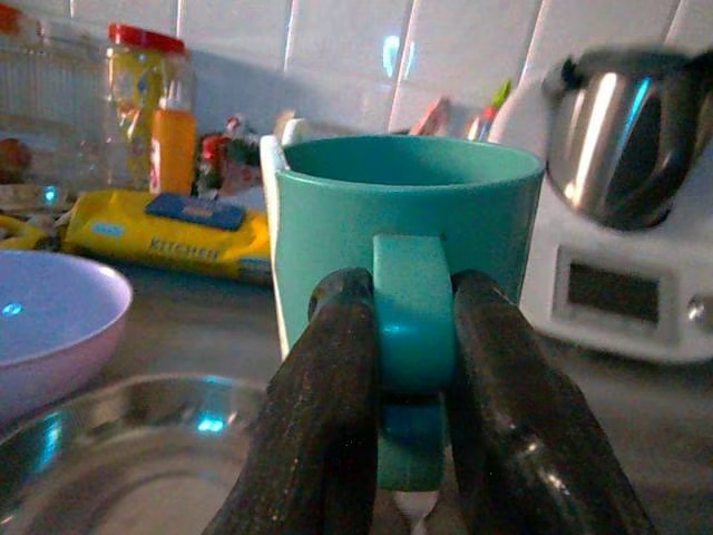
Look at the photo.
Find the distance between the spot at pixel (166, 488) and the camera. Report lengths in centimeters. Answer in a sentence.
In camera coordinates, the spot at pixel (166, 488) has a depth of 20.9 cm.
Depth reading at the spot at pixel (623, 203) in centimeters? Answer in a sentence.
Looking through the camera, the spot at pixel (623, 203) is about 45.9 cm away.
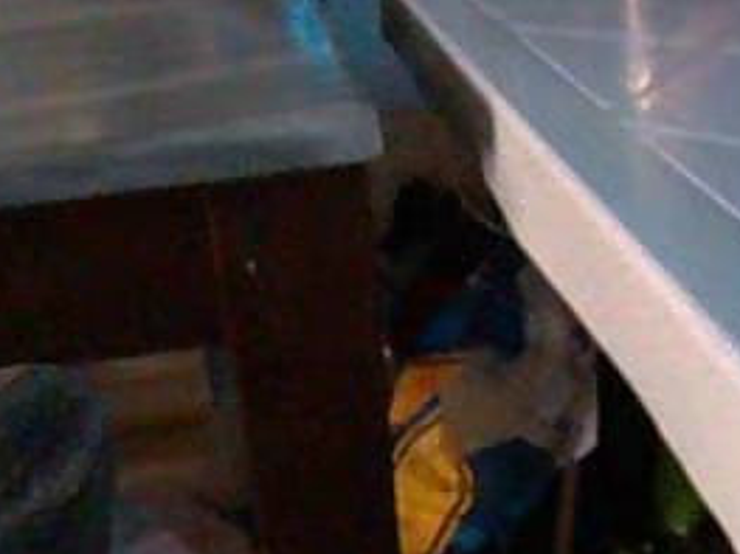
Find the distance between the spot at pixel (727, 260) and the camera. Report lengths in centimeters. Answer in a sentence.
In camera coordinates, the spot at pixel (727, 260) has a depth of 26.6 cm.
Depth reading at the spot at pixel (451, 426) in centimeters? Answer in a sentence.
Looking through the camera, the spot at pixel (451, 426) is about 78.0 cm away.
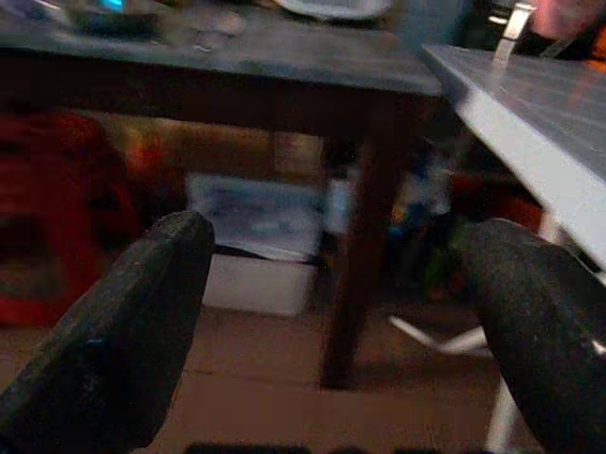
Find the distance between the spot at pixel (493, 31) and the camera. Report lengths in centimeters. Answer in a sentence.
In camera coordinates, the spot at pixel (493, 31) has a depth of 76.3 cm.
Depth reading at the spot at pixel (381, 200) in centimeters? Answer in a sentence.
Looking through the camera, the spot at pixel (381, 200) is about 55.5 cm away.
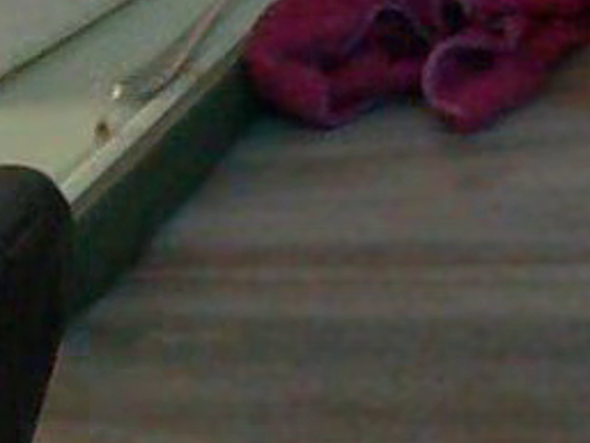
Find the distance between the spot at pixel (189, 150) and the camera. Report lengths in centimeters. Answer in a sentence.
In camera coordinates, the spot at pixel (189, 150) has a depth of 27.4 cm.
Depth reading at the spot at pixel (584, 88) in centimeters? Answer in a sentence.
Looking through the camera, the spot at pixel (584, 88) is about 27.8 cm away.
